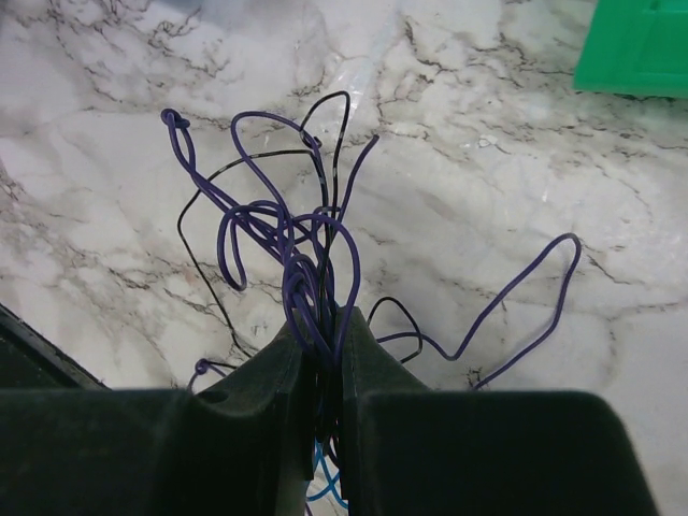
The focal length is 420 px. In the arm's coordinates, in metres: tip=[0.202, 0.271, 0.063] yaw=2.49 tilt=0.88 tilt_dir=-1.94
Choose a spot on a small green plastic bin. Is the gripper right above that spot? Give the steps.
Small green plastic bin: pixel (634, 54)
Going straight down, the gripper lands at: (368, 298)
Offset right in the image ≈ 0.094 m
Offset up in the image ≈ 0.081 m
Image right, in the arm's axes = (cos(yaw), sin(yaw)) = (cos(2.49), sin(2.49)) = (-0.795, 0.606)
Image up, in the arm's axes = (-sin(yaw), cos(yaw)) = (-0.606, -0.795)
Move = offset right × image right + offset up × image up = 0.094 × (-0.795, 0.606) + 0.081 × (-0.606, -0.795) = (-0.124, -0.007) m
Goal = tip + move = (0.202, 0.271) + (-0.124, -0.007) = (0.078, 0.264) m
Distance to move = √((-0.124)² + (-0.007)²) = 0.124 m
Lined up (within 0.02 m)? 0.124 ≥ 0.02, so no
